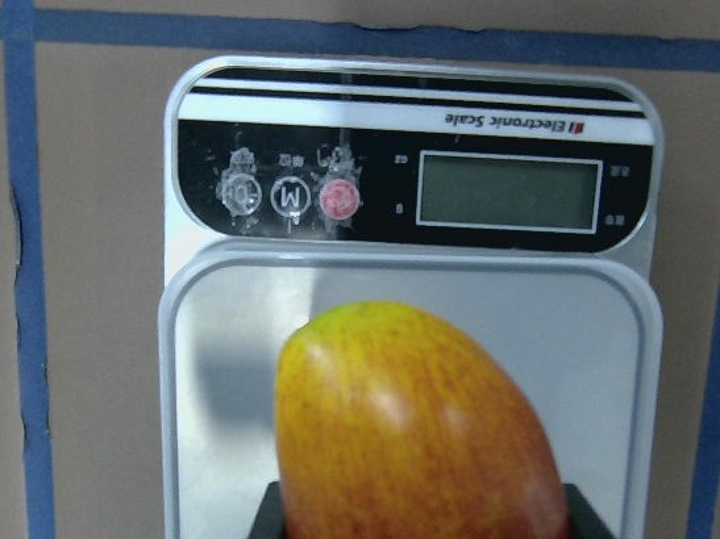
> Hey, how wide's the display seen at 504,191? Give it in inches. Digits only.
0.8
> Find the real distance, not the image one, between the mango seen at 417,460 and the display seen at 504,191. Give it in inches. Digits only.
3.8
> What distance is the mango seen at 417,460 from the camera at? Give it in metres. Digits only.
0.116
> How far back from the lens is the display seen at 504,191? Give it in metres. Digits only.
0.181
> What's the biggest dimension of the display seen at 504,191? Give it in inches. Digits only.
2.1
